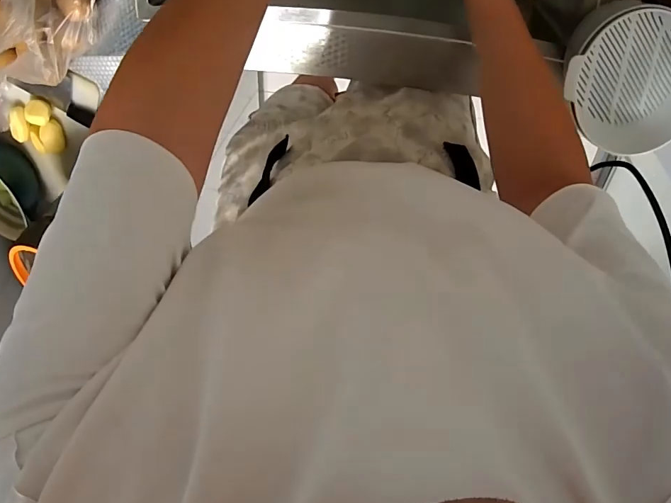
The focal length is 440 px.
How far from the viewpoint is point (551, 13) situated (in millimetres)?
527

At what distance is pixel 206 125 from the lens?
1.027ft

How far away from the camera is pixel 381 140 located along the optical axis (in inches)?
19.77

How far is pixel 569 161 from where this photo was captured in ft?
1.28

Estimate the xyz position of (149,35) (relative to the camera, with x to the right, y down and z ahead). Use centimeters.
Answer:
(-14.3, -15.8, 27.8)

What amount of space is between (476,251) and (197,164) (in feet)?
0.69

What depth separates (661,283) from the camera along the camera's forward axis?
233mm

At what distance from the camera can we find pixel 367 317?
0.24 m

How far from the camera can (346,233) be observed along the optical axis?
1.068 ft

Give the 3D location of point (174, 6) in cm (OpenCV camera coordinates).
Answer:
(-12.7, -18.5, 28.2)

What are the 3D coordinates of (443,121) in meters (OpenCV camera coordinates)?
(0.143, -0.169, 0.547)

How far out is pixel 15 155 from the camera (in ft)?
2.66

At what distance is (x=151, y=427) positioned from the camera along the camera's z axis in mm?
187
